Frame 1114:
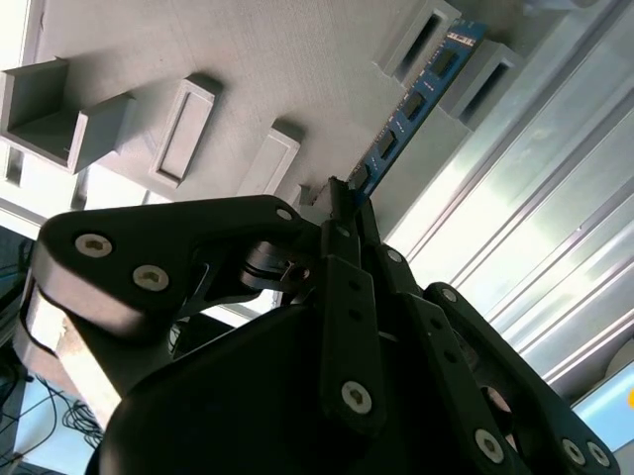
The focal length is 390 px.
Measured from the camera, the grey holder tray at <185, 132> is 20.0 centimeters away.
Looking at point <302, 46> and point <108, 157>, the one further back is point <108, 157>.
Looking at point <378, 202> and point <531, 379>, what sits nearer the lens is point <531, 379>.
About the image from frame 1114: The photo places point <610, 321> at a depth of 26.7 centimeters.
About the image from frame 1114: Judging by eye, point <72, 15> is 18.4 centimeters from the camera.
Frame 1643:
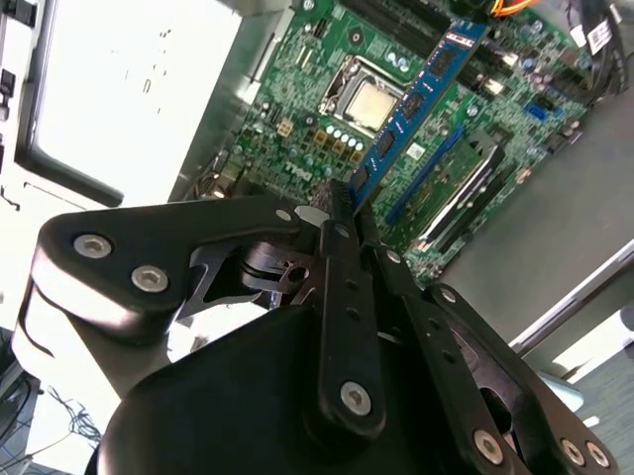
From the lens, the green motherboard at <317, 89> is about 32.3 centimeters away.
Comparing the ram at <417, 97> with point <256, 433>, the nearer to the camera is point <256, 433>.
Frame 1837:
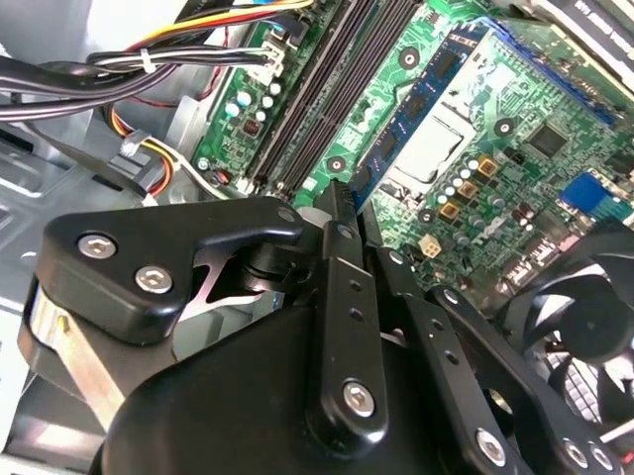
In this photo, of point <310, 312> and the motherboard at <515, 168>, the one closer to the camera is point <310, 312>.
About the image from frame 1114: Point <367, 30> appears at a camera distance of 18.1 centimeters.
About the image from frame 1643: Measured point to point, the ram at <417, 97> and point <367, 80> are 18.0 centimeters apart.
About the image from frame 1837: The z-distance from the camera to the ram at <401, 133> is 15.1 centimeters.
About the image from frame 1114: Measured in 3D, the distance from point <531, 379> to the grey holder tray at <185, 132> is 18.2 centimeters.
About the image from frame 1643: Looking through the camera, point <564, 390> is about 47.7 centimeters away.
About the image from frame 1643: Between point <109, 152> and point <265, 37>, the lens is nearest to point <109, 152>.
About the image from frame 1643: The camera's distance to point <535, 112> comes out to 31.5 centimeters.
